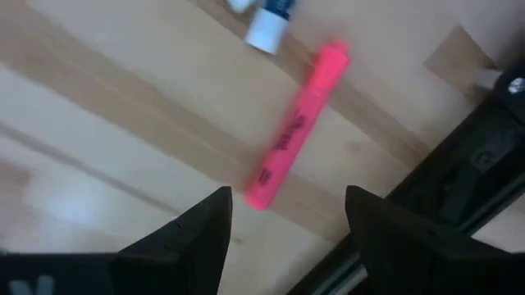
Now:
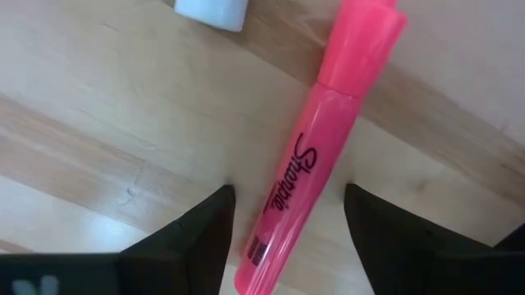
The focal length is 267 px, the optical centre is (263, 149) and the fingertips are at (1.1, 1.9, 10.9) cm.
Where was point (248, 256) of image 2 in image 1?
[259, 181]
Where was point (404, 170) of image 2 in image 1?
[345, 137]
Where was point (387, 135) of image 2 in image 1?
[338, 116]
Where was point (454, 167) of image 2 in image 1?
[372, 137]
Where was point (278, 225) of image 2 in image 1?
[279, 159]
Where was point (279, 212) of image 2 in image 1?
[280, 151]
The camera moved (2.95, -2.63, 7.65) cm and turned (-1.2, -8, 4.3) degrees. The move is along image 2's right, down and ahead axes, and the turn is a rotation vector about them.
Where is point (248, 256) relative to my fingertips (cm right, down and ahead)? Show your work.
In image 1: (259, 181)
Lens distortion: small
With the camera's turn undone = (259, 181) rotated by (1.2, 8, -4.3) degrees = (299, 174)
Parallax in y = 174 - 256 = -82 px
Pixels from centre = 174 - 149 = 25 px
Depth = (focal length * move down - pixels from centre * move ahead) / parallax = (267 * (-2.63) - 25 * 7.65) / (-82) = (-702.21 - 191.25) / (-82) = -893.46 / (-82) = 10.9 cm
Right of the camera = (x - centre x) * depth / focal length = (248 - 263) * 10.9 / 267 = -0.6 cm
Down from the camera = (y - centre y) * depth / focal length = (256 - 149) * 10.9 / 267 = 4.4 cm
From the fingertips = (right, down, depth) - fingertips = (-0.6, 4.4, 10.9) - (1.1, 1.9, 10.9) = (-1.7, 2.5, 0.0) cm
If I closed now, would that point be between the fingertips? no
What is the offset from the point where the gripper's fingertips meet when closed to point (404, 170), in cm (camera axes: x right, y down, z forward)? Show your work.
In image 1: (345, 137)
Lens distortion: small
With the camera's turn undone = (345, 137) rotated by (1.2, 8, -4.3) degrees = (387, 123)
Parallax in y = 123 - 170 = -47 px
Pixels from centre = 123 - 149 = -26 px
Depth = (focal length * move down - pixels from centre * move ahead) / parallax = (267 * (-2.63) - (-26) * 7.65) / (-47) = (-702.21 - (-198.9)) / (-47) = -503.31 / (-47) = 10.7 cm
Right of the camera = (x - centre x) * depth / focal length = (404 - 263) * 10.7 / 267 = 5.7 cm
Down from the camera = (y - centre y) * depth / focal length = (170 - 149) * 10.7 / 267 = 0.8 cm
From the fingertips = (right, down, depth) - fingertips = (5.7, 0.8, 10.7) - (1.1, 1.9, 10.9) = (4.6, -1.1, -0.2) cm
If I closed now, would that point be between the fingertips? maybe
